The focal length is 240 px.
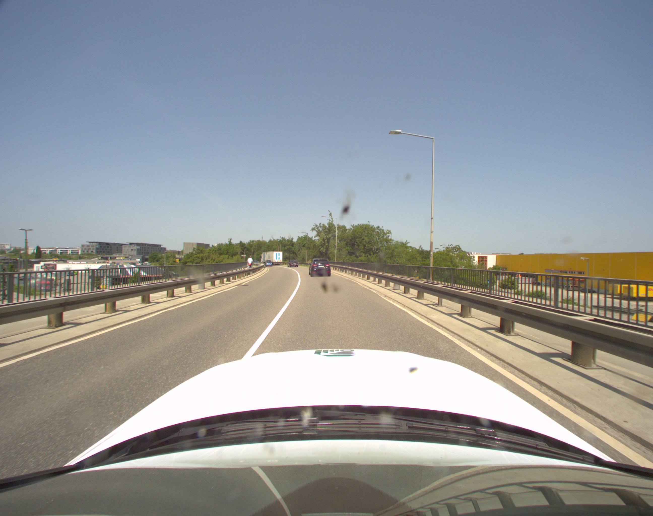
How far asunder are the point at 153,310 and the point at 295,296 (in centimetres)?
467

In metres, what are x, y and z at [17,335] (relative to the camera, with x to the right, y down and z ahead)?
(-5.97, 1.49, 4.65)

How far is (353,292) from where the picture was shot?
11044 mm

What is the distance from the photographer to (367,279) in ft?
53.3

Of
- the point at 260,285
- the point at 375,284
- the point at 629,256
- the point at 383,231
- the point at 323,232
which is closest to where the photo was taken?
the point at 375,284

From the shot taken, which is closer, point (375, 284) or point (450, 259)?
point (375, 284)

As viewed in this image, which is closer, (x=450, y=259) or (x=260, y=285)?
(x=260, y=285)

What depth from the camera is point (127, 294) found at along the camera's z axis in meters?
6.86

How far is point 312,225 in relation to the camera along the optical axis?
55518mm

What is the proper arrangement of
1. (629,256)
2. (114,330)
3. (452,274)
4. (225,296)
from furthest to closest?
(629,256)
(452,274)
(225,296)
(114,330)

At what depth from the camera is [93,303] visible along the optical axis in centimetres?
578

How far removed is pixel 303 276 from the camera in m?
22.2

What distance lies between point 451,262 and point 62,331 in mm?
49171

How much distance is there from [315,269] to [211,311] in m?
13.3

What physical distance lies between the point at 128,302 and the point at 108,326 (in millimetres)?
2965

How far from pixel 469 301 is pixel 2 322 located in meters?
8.66

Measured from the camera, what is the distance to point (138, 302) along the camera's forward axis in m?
8.15

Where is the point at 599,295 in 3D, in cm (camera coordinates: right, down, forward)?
(601, 87, 548)

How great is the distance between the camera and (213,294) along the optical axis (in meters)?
10.9

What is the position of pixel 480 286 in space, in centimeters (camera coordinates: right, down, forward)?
(578, 114, 947)

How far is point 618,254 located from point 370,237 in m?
91.5

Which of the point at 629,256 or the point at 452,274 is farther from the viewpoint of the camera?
the point at 629,256

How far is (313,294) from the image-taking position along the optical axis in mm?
10651
